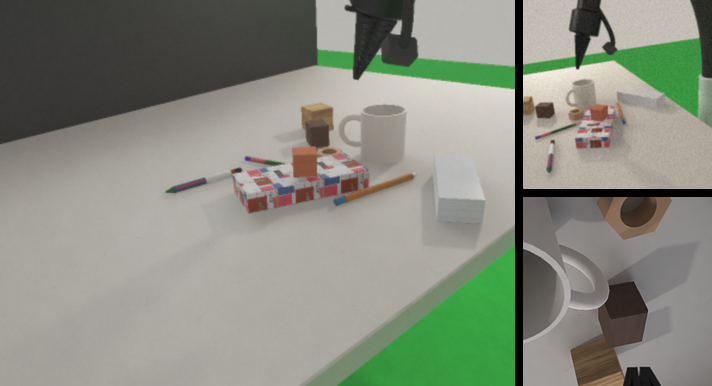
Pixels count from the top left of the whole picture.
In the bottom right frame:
the block at column 623, row 315 distance from viewpoint: 22.2 cm
camera range to the surface at column 702, row 293: 29.6 cm
the surface at column 647, row 210 z distance from camera: 19.4 cm
farther target (the surface at column 536, row 335, the surface at column 625, row 361): the surface at column 625, row 361
dist the surface at column 585, row 237 to the block at column 623, row 315: 6.7 cm
farther-by the surface at column 641, row 285 vs the surface at column 585, row 237: 5.4 cm
est. distance the surface at column 641, row 285 to the surface at column 647, row 210: 8.3 cm
the surface at column 618, row 365 z distance from camera: 27.4 cm
